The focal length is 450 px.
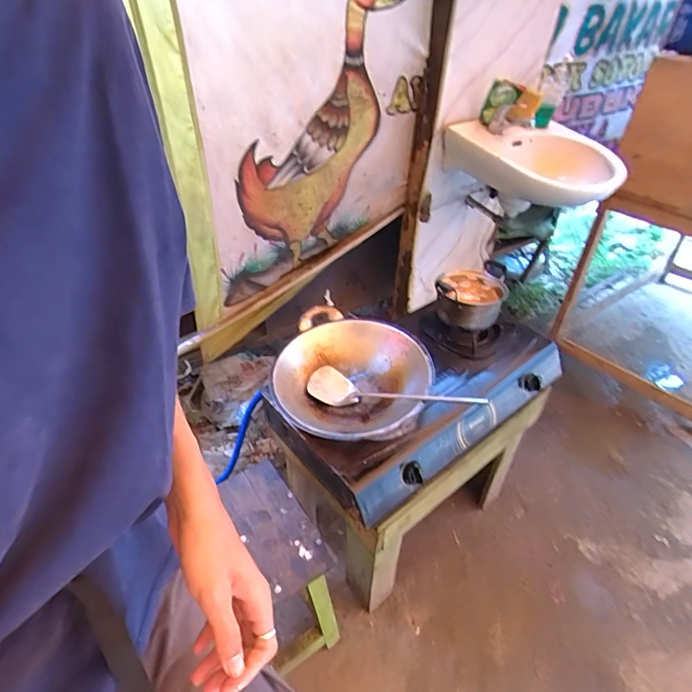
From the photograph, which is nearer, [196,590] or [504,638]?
[196,590]

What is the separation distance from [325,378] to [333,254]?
1.930ft

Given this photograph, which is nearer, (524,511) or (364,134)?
(364,134)

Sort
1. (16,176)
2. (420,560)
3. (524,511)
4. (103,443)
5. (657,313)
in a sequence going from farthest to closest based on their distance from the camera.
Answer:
(657,313) → (524,511) → (420,560) → (103,443) → (16,176)

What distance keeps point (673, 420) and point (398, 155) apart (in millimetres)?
1510

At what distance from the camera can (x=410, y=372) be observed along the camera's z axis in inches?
38.83

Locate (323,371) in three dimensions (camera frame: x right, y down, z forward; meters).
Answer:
(-0.049, 0.057, 1.014)

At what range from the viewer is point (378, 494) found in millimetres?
913

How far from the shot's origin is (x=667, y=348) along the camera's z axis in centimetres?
224.9

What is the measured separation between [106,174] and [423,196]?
1312mm

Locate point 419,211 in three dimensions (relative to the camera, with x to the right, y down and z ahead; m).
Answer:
(0.243, -0.444, 1.499)

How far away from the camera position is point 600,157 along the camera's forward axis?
1.382 meters

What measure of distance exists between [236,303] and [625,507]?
140.7cm

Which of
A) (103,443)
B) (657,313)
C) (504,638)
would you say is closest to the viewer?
(103,443)

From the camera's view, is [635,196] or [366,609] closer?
[366,609]

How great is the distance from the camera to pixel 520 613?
1250 millimetres

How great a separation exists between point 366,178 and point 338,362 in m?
0.658

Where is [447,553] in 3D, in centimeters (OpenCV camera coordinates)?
(30.3, 62.0, 135.6)

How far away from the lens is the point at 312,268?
1.432 metres

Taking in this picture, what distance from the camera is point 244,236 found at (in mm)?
1188

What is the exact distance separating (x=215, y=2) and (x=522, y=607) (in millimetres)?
1635

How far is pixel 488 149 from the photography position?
128.3 centimetres

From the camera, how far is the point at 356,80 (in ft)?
3.808
